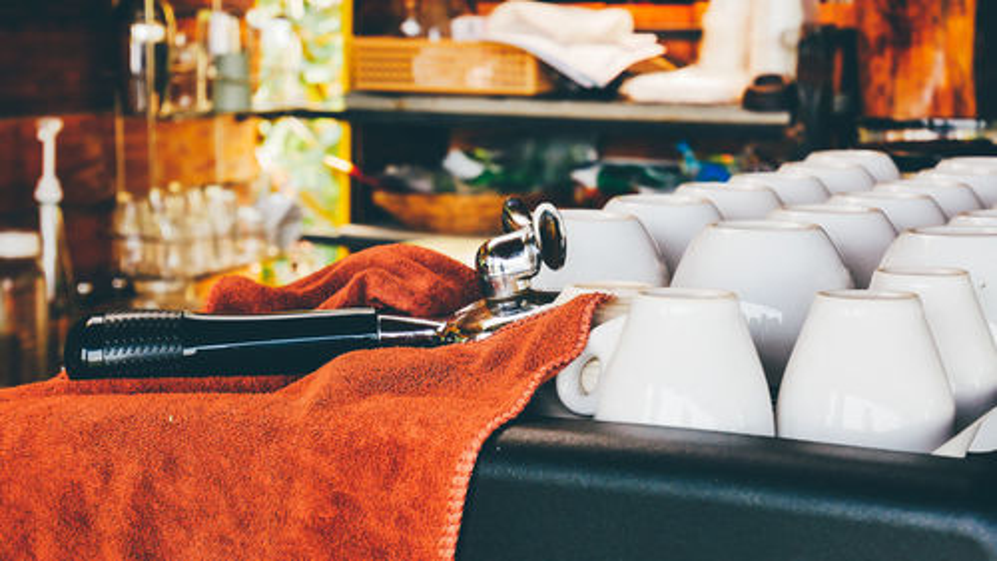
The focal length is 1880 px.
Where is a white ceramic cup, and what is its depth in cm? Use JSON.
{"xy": [676, 366], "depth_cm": 71.5}
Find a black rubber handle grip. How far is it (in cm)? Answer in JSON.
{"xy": [212, 344], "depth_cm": 79.1}
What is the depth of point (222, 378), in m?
0.798
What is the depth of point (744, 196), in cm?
94.6
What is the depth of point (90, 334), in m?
0.783
